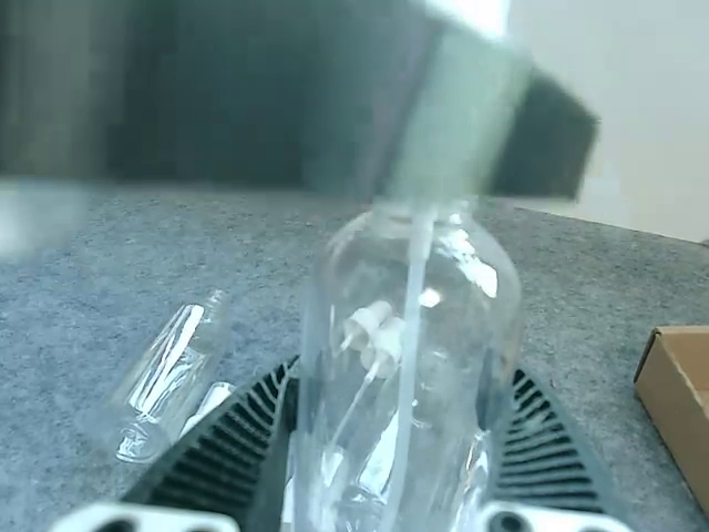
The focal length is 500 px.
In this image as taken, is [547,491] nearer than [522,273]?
Yes

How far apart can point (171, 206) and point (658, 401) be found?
0.424 m

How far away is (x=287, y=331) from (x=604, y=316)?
0.680 ft

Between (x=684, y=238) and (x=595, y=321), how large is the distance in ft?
0.488

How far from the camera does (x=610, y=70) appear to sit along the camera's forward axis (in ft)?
1.233

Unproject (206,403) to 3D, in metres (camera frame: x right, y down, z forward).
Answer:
(-0.085, 0.073, 0.266)

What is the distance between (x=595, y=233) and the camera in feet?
1.374

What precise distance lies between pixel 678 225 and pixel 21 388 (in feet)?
1.557

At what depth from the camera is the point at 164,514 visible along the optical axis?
0.282 feet

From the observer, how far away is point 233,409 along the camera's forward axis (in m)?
0.116

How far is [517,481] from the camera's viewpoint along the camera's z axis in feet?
0.361

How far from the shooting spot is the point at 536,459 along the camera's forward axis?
11.3cm

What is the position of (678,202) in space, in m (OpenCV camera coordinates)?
(0.245, -0.051, 0.396)

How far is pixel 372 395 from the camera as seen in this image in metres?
0.119

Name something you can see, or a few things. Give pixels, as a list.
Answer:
- empty clear bottle (172, 378)

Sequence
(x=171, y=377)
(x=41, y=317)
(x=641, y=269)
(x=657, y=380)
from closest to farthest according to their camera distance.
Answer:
(x=657, y=380) → (x=171, y=377) → (x=41, y=317) → (x=641, y=269)

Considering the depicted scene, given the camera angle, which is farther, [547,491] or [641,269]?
[641,269]

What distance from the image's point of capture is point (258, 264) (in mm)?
391
